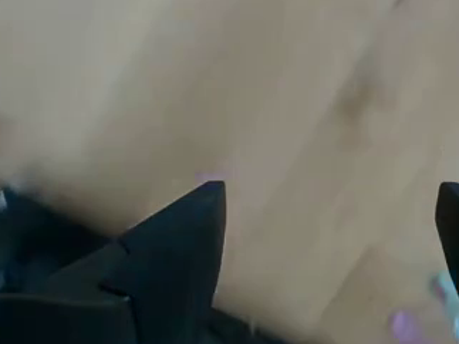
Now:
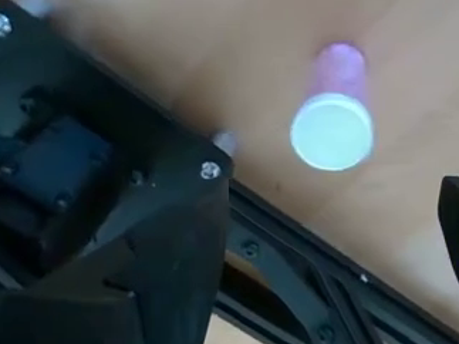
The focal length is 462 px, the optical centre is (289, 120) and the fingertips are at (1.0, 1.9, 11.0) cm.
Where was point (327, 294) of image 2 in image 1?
[226, 338]
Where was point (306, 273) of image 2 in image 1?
[209, 325]
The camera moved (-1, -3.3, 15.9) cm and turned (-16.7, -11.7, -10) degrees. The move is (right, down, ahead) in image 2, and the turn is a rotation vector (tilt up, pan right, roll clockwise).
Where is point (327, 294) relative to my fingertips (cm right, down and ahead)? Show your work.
Match in image 1: (226, 338)
Lens distortion: small
With the camera's turn undone = (226, 338) rotated by (16.7, 11.7, 10) degrees = (300, 183)
Parallax in y = 183 − 294 = -111 px
Pixels from centre = 183 − 120 = 63 px
Depth = (focal length × move down − pixels from centre × move ahead) ÷ parallax = (462 × (-3.3) − 63 × 15.9) ÷ (-111) = (-1524.6 − 1001.7) ÷ (-111) = -2526.3 ÷ (-111) = 22.8 cm
Right of the camera = (x − centre x) × depth ÷ focal length = (327 − 289) × 22.8 ÷ 462 = 1.9 cm
Down from the camera = (y − centre y) × depth ÷ focal length = (294 − 120) × 22.8 ÷ 462 = 8.6 cm
From the fingertips = (right, down, depth) − fingertips = (1.9, 8.6, 22.8) − (1.0, 1.9, 11.0) = (0.9, 6.7, 11.8) cm
Between the fingers? no
